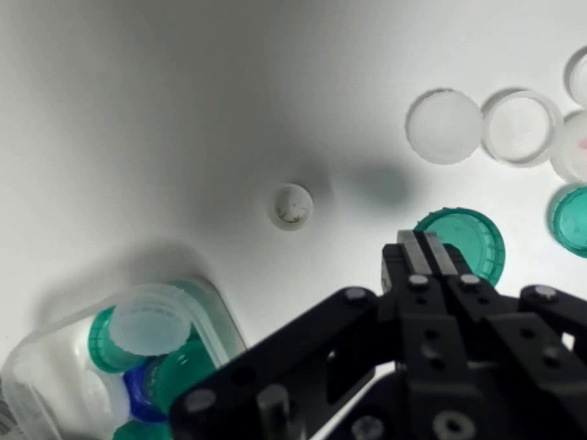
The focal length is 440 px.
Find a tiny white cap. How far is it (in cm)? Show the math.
Pixel: (291, 206)
Edge pixels: (280, 228), (301, 186)
Span in pixels = √((301 - 280)² + (228 - 186)²) = 47 px
Real span ≈ 2.8 cm
Depth = focal length × real span / span in pixels = 440 × 2.8 / 47 = 26.2 cm
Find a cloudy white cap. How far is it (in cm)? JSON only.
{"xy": [151, 323], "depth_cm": 22.6}
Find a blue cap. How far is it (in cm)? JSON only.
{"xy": [138, 395], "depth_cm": 26.3}
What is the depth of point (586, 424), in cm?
6.8
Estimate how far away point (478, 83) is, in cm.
24.1
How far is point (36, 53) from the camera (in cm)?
25.7
